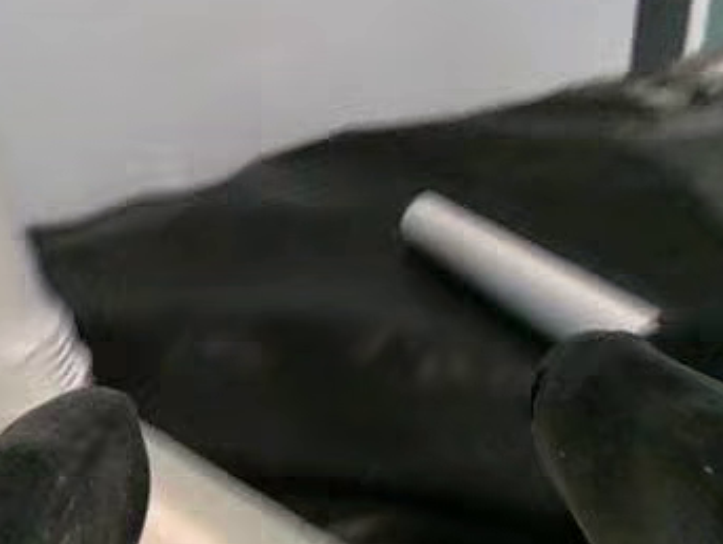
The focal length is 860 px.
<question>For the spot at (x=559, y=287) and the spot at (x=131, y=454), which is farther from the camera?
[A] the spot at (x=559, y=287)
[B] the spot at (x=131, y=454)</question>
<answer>[A] the spot at (x=559, y=287)</answer>
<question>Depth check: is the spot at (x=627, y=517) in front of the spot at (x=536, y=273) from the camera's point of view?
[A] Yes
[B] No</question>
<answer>[A] Yes</answer>
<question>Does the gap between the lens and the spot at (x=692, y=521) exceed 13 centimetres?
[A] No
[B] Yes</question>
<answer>[A] No</answer>
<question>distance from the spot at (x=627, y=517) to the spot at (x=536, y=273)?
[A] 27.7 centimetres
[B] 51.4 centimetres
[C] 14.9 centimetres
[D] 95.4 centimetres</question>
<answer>[A] 27.7 centimetres</answer>
